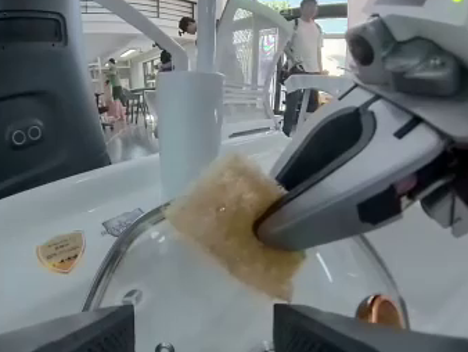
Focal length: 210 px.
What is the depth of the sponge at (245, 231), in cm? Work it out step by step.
True span ~ 6.1 cm
Edge pixels: (220, 264), (281, 187)
Span in the image = sqrt((281 - 220)**2 + (264 - 187)**2) = 98 px
Distance = focal length * true span / span in the image = 210 * 6.1 / 98 = 13.1 cm
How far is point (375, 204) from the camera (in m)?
0.09
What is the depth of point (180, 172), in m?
0.17
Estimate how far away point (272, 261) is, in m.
0.13
